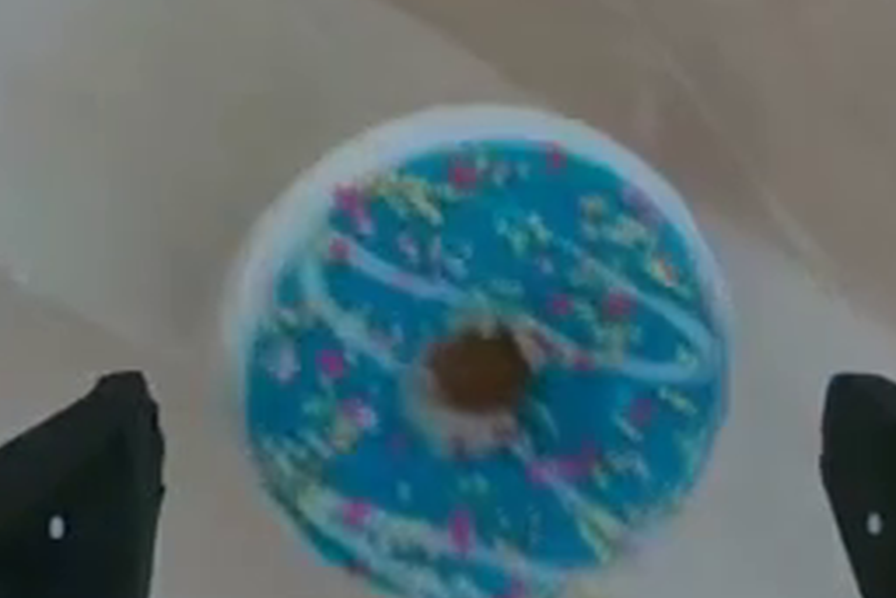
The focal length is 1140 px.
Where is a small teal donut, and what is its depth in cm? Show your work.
Location: (460, 232)
Edges: (271, 496), (684, 214)
Size in pixels = √((684 − 271)² + (496 − 214)²) = 500 px
True size ≈ 4.4 cm
Depth = focal length × true size ÷ size in pixels = 1140 × 4.4 ÷ 500 = 10.0 cm
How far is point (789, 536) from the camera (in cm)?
12.9
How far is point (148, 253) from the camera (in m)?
0.116
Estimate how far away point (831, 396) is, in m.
0.105
